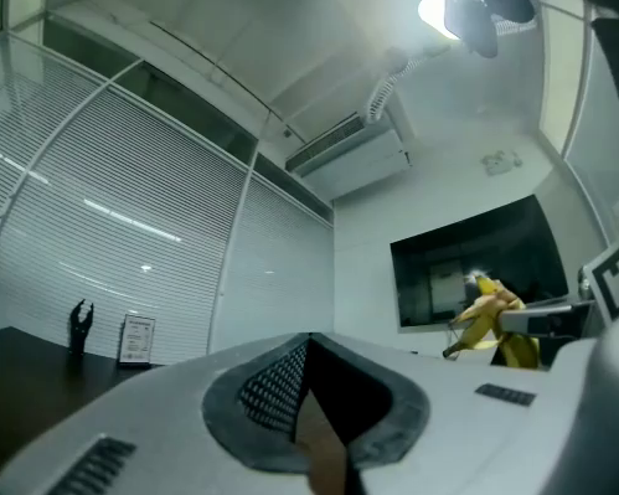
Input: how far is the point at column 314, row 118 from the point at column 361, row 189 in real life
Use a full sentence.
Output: Going straight from the point at column 361, row 189 to the point at column 314, row 118 covers 1.08m.
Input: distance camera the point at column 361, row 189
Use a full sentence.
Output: By my estimate, the point at column 361, row 189 is 2.33m from the camera.
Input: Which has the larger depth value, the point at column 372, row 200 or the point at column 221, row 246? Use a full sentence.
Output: Between the point at column 372, row 200 and the point at column 221, row 246, the greater distance from the camera belongs to the point at column 372, row 200.
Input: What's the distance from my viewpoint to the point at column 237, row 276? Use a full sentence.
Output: The distance between the lens and the point at column 237, row 276 is 1.22m.
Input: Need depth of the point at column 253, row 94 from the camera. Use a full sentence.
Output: From the lens, the point at column 253, row 94 is about 1.69m away.
